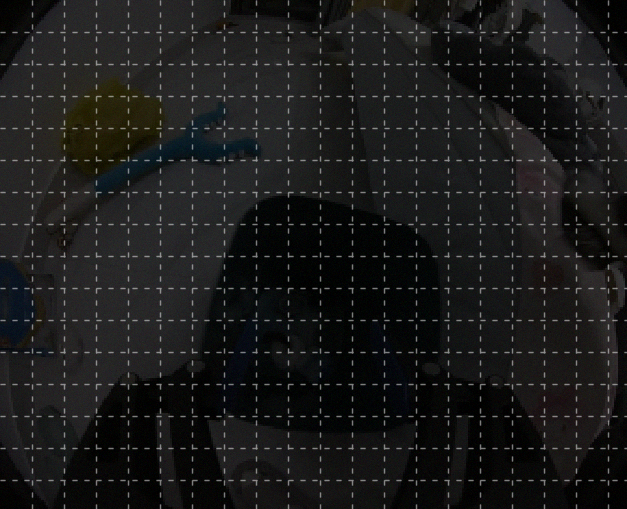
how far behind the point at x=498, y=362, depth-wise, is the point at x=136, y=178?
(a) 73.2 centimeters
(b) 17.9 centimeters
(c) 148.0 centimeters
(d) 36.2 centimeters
d
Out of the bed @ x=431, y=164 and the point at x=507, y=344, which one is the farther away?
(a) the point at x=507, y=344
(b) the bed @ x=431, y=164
b
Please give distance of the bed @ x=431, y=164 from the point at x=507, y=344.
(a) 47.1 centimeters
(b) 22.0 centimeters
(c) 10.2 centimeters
b
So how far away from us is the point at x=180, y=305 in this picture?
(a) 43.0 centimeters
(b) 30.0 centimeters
a
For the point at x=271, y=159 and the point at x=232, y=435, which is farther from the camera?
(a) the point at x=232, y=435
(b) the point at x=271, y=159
b
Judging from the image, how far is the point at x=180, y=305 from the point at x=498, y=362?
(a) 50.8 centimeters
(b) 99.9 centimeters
a
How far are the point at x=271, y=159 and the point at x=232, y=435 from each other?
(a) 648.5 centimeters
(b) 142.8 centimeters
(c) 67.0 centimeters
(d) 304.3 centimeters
c
